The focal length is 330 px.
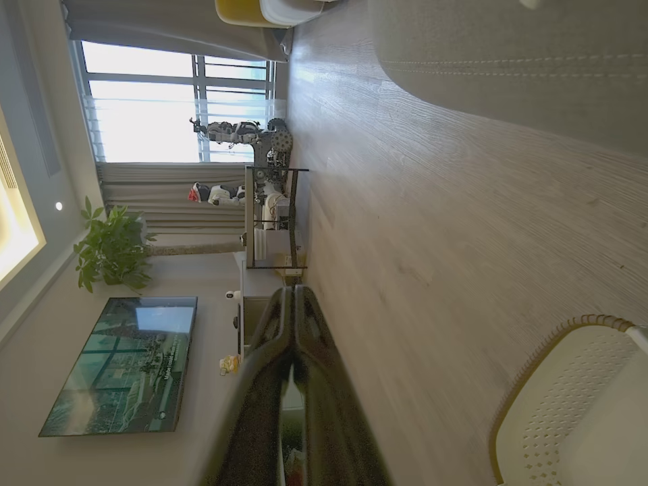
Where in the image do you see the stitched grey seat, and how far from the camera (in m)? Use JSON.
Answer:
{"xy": [534, 81], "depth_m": 0.263}

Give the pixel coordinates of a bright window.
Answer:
[156, 109]

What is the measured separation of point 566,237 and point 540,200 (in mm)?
76

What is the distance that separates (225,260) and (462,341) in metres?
2.81

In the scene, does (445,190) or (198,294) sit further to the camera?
(198,294)

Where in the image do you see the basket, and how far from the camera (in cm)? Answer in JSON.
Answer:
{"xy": [562, 379], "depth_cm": 40.3}

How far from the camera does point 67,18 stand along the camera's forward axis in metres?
2.86

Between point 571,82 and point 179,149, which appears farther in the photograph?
point 179,149

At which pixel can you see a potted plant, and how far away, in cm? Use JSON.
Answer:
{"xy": [113, 250], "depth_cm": 283.2}

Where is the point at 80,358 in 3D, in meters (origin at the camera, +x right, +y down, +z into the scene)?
(-1.670, 0.799, 2.143)

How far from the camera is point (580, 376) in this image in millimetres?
400

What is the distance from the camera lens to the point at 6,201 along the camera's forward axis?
275.1cm

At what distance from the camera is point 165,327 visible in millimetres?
2447

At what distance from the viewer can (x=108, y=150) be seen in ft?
11.64

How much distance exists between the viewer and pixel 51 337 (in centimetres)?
237.5

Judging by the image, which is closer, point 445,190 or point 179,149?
point 445,190

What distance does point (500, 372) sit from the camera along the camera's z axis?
0.67m

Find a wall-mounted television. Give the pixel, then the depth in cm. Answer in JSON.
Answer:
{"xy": [130, 364], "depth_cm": 215.0}

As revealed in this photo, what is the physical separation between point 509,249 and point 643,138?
45.1 cm

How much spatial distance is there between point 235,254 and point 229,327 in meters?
0.96

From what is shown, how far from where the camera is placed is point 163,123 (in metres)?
3.54

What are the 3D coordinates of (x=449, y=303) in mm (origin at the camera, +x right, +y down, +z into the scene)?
(292, 143, 825)
